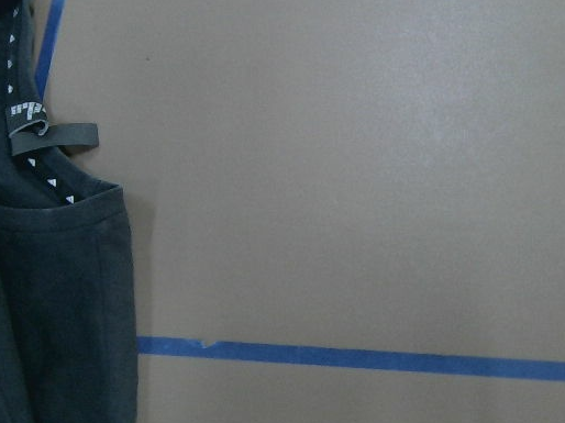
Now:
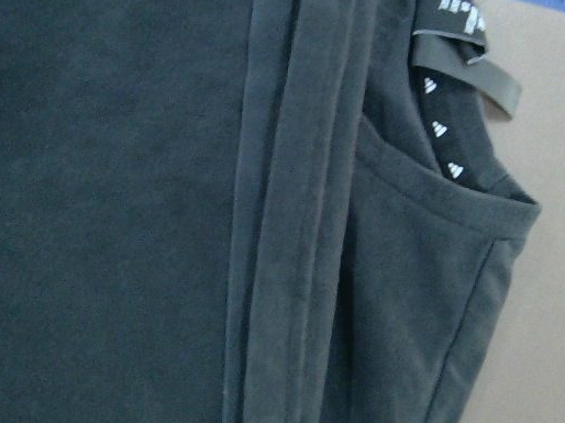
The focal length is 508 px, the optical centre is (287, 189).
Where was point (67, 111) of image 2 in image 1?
out of view
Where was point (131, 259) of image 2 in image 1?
out of view
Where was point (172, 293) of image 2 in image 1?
out of view
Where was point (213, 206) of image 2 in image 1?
out of view
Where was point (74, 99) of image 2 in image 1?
out of view
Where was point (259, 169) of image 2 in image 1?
out of view
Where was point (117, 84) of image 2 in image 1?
out of view
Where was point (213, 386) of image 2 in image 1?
out of view
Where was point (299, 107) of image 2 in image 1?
out of view
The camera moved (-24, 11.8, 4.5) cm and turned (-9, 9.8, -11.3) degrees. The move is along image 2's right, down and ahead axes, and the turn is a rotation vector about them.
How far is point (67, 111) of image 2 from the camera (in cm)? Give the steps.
Same point in image 1: out of view, so can't triangulate
Depth ≈ 19.5 cm
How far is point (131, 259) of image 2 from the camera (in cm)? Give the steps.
Same point in image 1: out of view, so can't triangulate
Depth ≈ 18.7 cm
